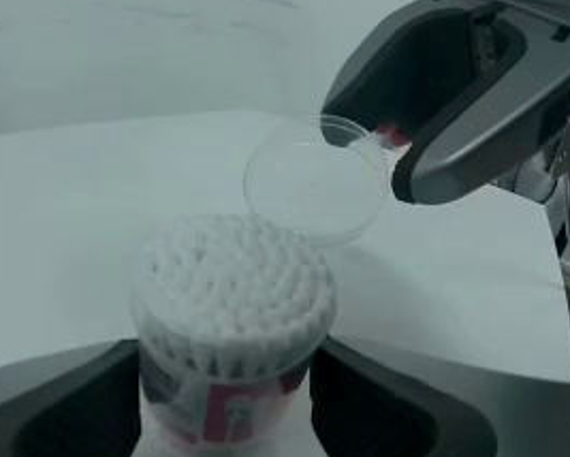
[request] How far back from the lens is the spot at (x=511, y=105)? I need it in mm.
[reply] Around 95 mm.
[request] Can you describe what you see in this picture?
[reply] A container packed with white cotton swabs sits between my gripper's fingers, while another gripper holds a round clear lid above a white surface.
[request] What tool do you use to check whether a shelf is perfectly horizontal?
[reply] A spirit level.
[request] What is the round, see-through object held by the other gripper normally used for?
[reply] It's a lid, used to cover and close a container.
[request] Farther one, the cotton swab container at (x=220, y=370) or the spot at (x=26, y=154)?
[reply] The spot at (x=26, y=154).
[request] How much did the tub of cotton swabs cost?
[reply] I can't tell its price from the photo.
